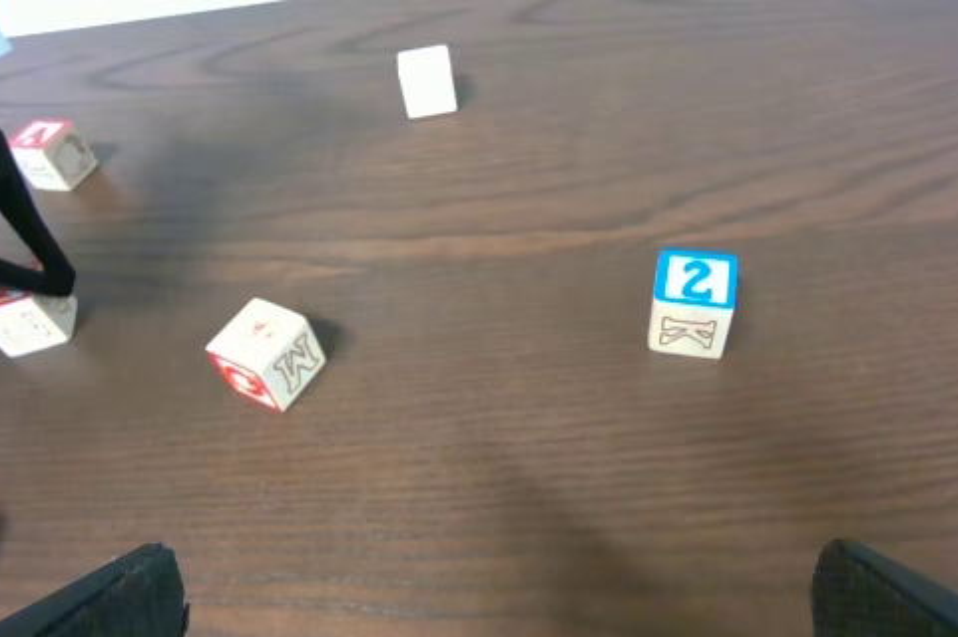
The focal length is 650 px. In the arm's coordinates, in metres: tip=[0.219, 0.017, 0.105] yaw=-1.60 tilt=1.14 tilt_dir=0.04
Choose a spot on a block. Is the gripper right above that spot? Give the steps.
Block: at (265, 349)
Going straight down, the gripper lands: below the picture
Error right in the picture ≈ -0.100 m
Error up in the picture ≈ 0.129 m
Picture right, in the arm's axes = (cos(yaw), sin(yaw)) = (cos(-1.60), sin(-1.60)) = (-0.029, -1.000)
Picture up, in the arm's axes = (-sin(yaw), cos(yaw)) = (1.000, -0.029)
Move = error right × picture right + error up × picture up = -0.100 × (-0.029, -1.000) + 0.129 × (1.000, -0.029) = (0.132, 0.096) m
Target = tip + move = (0.219, 0.017) + (0.132, 0.096) = (0.351, 0.113) m
Distance to move = √(0.132² + 0.096²) = 0.163 m
Lined up (within 0.02 m)? 0.163 ≥ 0.02, so no
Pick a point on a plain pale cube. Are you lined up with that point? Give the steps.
Plain pale cube: at (425, 70)
Going straight down, the gripper lands: below the picture
Error right in the picture ≈ -0.052 m
Error up in the picture ≈ 0.345 m
Picture right, in the arm's axes = (cos(yaw), sin(yaw)) = (cos(-1.60), sin(-1.60)) = (-0.029, -1.000)
Picture up, in the arm's axes = (-sin(yaw), cos(yaw)) = (1.000, -0.029)
Move = error right × picture right + error up × picture up = -0.052 × (-0.029, -1.000) + 0.345 × (1.000, -0.029) = (0.347, 0.042) m
Target = tip + move = (0.219, 0.017) + (0.347, 0.042) = (0.566, 0.059) m
Distance to move = √(0.347² + 0.042²) = 0.350 m
Lined up (within 0.02 m)? 0.350 ≥ 0.02, so no
